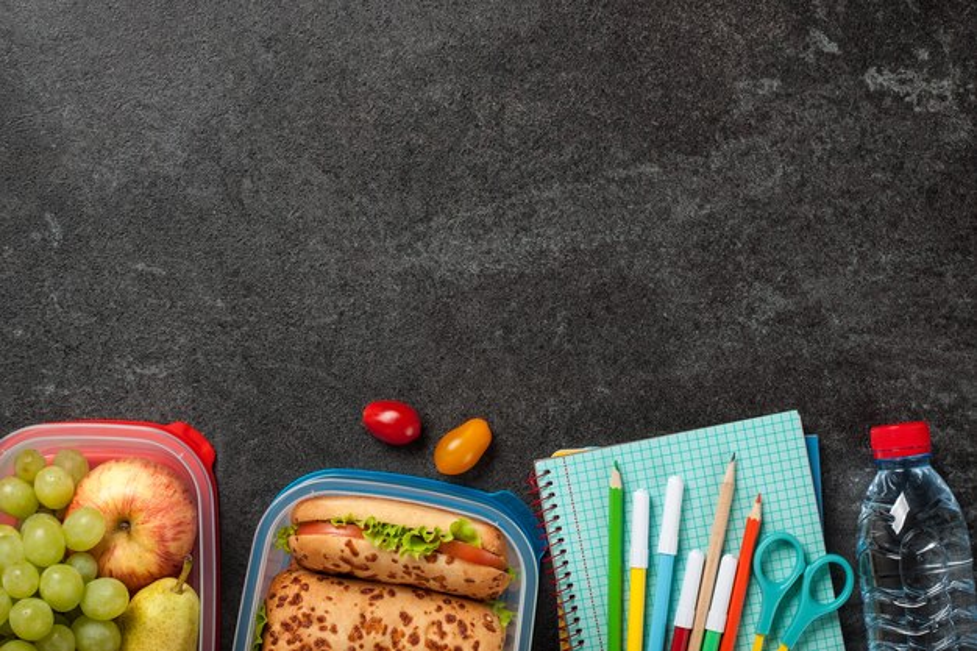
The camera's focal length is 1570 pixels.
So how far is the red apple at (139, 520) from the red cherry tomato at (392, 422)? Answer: 15.1 cm
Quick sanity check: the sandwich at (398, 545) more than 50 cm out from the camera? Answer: yep
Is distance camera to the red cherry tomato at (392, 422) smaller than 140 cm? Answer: yep
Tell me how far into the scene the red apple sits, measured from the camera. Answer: 85.2 cm
